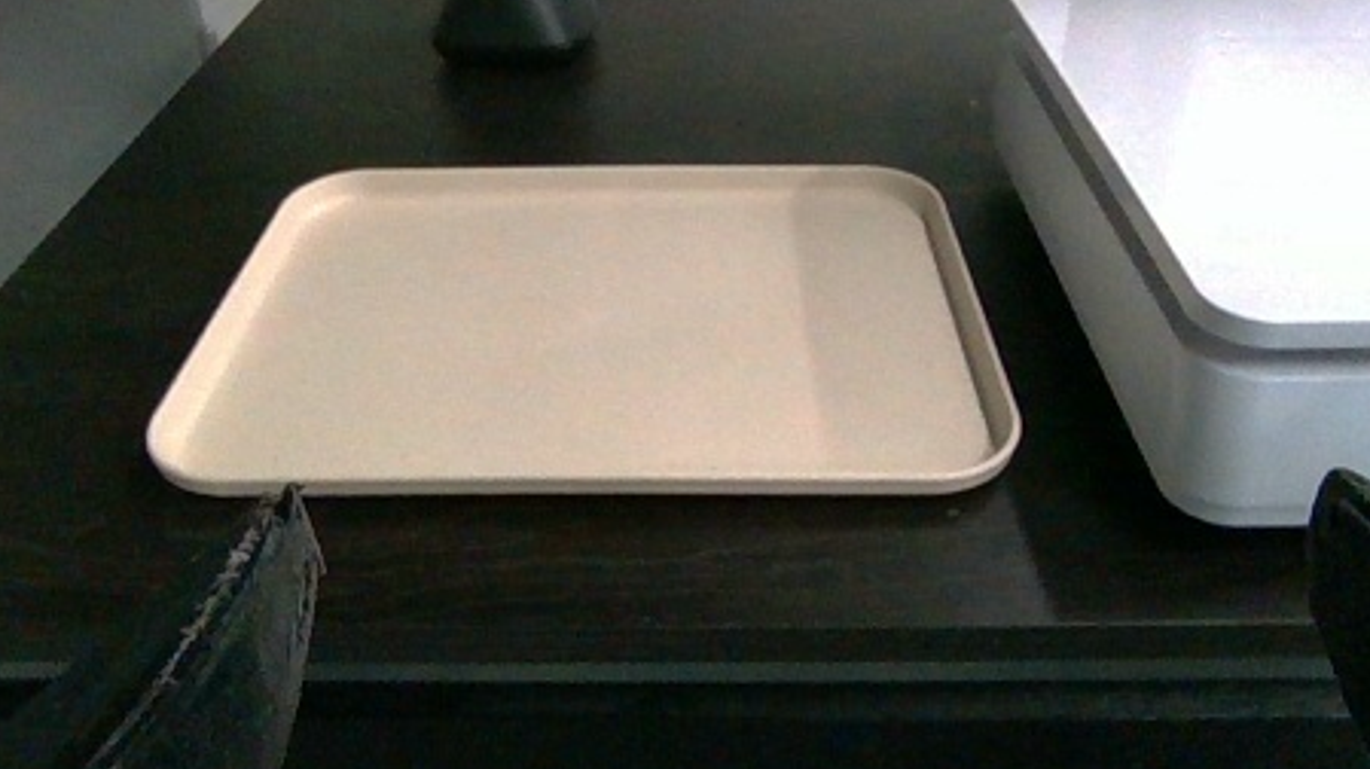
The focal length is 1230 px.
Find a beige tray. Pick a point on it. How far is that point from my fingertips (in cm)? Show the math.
Where the fingertips would meet: pixel (801, 527), depth ≈ 10.0 cm
Beige tray: pixel (501, 328), depth ≈ 50.0 cm
Ahead = object depth − fingertip depth = 50.0 − 10.0 = 40.0 cm
Right of the fingertips ≈ -8.7 cm
Down from the fingertips ≈ 0.9 cm
Distance = √(ahead² + right² + down²) = √(40.0² + (-8.7)² + 0.9²) = 40.9 cm
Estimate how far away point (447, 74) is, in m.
0.728
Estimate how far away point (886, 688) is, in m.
0.374
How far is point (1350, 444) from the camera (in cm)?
35.6
